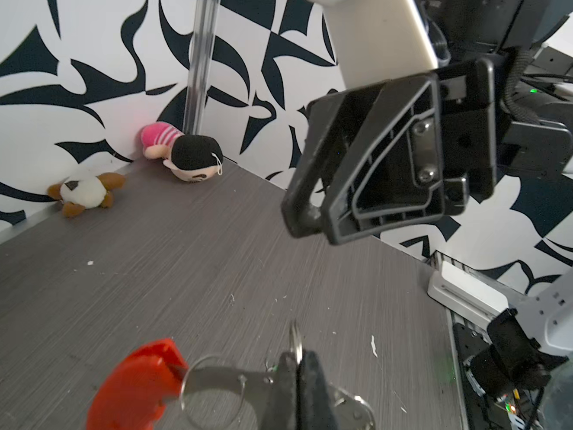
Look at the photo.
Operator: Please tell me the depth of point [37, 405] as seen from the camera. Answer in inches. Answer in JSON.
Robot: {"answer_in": 12.4}
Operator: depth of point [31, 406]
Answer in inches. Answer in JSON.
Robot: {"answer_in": 12.3}
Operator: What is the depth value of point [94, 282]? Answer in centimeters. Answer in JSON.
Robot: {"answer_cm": 42.2}
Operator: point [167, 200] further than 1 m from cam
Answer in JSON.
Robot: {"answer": false}
